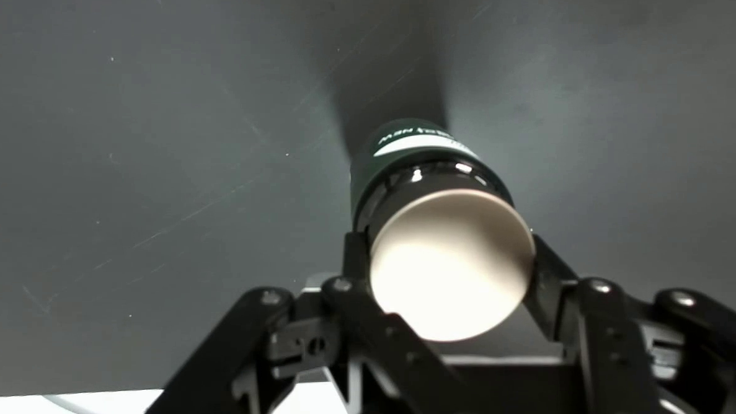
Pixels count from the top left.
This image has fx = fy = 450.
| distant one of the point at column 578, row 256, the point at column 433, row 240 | The point at column 578, row 256. |
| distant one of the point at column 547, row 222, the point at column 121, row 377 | The point at column 121, row 377. |
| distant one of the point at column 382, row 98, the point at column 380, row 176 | The point at column 382, row 98. |
